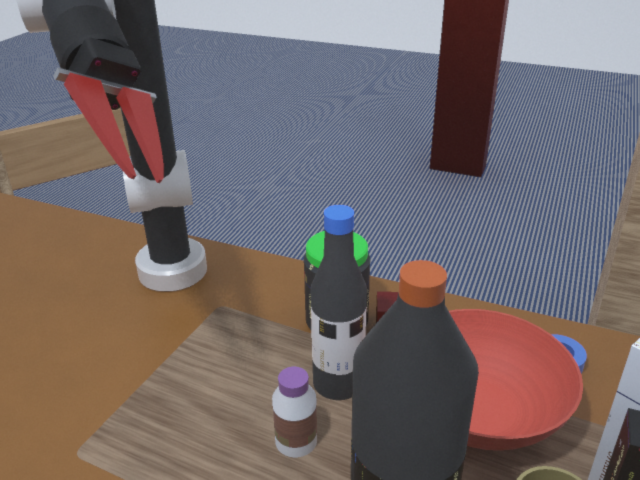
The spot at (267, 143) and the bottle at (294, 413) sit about one hundred twenty-one inches from each other.
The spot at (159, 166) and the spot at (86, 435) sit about fourteen inches from each other.
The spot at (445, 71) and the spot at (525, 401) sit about ninety-nine inches from each other.
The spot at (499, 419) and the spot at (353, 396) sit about twelve inches from each other.
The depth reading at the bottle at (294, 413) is twenty-five inches.
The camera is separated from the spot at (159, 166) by twenty-one inches.
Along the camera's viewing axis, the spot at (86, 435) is twenty-eight inches out.
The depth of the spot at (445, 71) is one hundred nineteen inches.
